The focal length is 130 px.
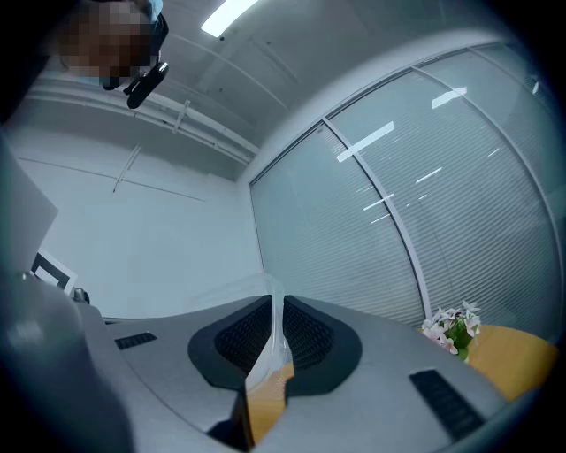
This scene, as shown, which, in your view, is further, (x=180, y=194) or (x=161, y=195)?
(x=180, y=194)

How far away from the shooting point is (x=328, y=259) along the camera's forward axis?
0.81 m

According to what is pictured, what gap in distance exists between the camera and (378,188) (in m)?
0.66

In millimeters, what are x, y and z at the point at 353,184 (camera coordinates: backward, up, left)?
(-779, 279, -459)

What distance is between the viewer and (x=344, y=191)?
2.663 feet

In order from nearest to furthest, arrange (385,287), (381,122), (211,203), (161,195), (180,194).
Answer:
(385,287) → (381,122) → (161,195) → (180,194) → (211,203)

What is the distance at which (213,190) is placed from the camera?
1.43 meters

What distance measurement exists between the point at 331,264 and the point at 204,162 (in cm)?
185.7

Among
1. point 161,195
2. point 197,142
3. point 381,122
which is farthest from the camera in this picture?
point 197,142

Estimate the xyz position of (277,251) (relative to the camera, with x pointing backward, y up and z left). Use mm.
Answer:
(-1092, -199, 40)

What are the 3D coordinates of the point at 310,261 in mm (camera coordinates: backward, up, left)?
(-883, -230, -196)

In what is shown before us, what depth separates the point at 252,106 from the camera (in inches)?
62.35

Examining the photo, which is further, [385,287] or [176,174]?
[176,174]

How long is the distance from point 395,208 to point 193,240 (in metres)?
1.46

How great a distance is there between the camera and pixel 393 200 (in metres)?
0.61

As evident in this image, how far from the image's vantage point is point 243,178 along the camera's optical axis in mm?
1640

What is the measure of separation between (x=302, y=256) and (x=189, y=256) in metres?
0.89

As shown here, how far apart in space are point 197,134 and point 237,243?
1.24 meters

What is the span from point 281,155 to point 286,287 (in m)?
1.23

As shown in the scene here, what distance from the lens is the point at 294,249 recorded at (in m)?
0.99

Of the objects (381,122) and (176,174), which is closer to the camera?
(381,122)

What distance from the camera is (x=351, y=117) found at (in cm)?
81.7

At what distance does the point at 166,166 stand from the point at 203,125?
1.957 ft
